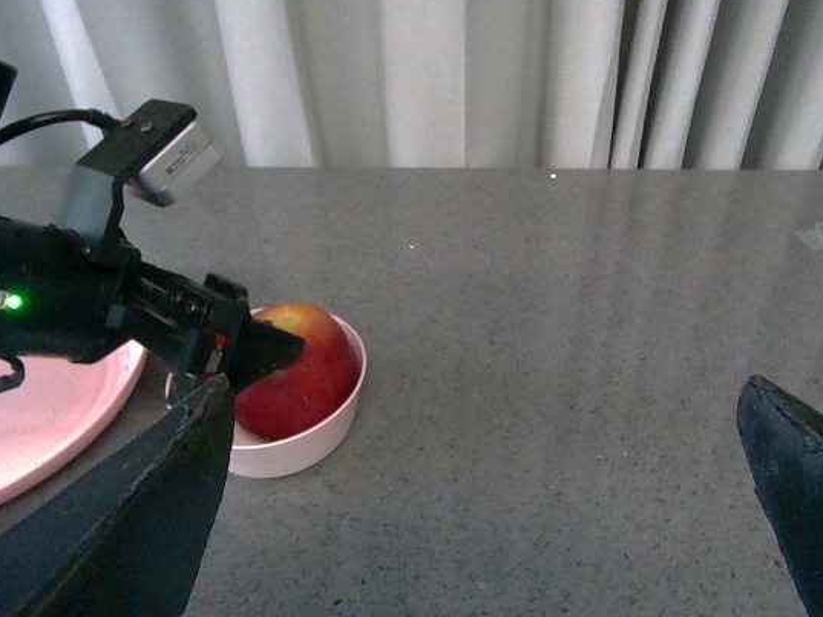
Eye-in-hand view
| Gripper-view vertical move to the plate @ [8, 440] | Down |
| the plate @ [8, 440] forward distance from tips along the tool axis | 19.0 centimeters |
| the apple offset from gripper (L/R) | Left by 8.5 centimeters |
| the plate @ [8, 440] sideways correction | Left by 27.4 centimeters |
